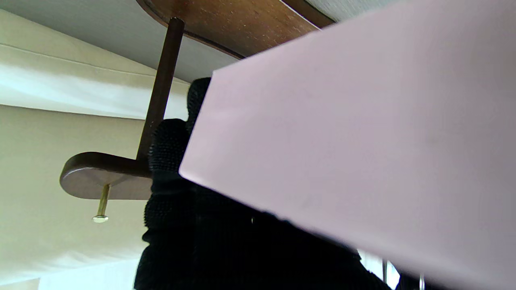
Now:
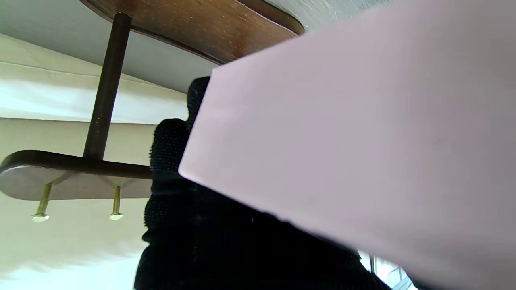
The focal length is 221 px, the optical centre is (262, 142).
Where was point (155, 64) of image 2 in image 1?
[195, 65]
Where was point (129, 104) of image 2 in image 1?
hidden
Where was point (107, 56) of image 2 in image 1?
[162, 61]
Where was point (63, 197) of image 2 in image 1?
[118, 197]
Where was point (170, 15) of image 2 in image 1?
[224, 22]
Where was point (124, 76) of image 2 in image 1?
hidden
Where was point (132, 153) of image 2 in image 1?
hidden
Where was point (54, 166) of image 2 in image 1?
[114, 169]
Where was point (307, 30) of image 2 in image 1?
hidden
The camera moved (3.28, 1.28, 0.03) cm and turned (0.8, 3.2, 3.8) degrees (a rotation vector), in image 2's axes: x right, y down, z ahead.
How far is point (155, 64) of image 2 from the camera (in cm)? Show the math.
Match in image 1: (195, 65)
Lens distortion: small
Without the rotation = (195, 65) rotated by (-0.8, -3.2, -3.8) degrees = (177, 72)
Disparity in x = 177 - 155 = 22 px
Pixels from centre = 177 - 262 = -85 px
Depth = (focal length * move right - pixels from centre * move ahead) / disparity = (221 * 3.28 - (-85) * 0.03) / 22 = (724.88 - (-2.55)) / 22 = 727.43 / 22 = 33.1 cm
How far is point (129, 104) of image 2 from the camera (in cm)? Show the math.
Match in image 1: hidden, so can't triangulate
Depth ≈ 37.8 cm
